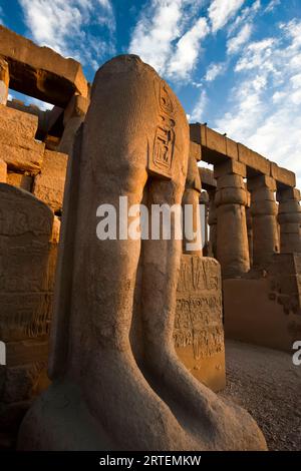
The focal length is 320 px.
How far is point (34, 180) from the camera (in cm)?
472.3
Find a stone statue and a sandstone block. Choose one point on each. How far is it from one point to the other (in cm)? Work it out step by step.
Stone statue: pixel (109, 290), depth ≈ 234.3 cm
Sandstone block: pixel (201, 320), depth ≈ 371.0 cm
Difference across the image ≈ 104.8 cm
Depth difference = 371.0 - 234.3 = 136.7 cm
Straight-line distance = √(difference across the image² + depth difference²) = √(104.8² + 136.7²) = 172.2 cm
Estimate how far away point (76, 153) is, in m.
2.748
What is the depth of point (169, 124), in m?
2.842
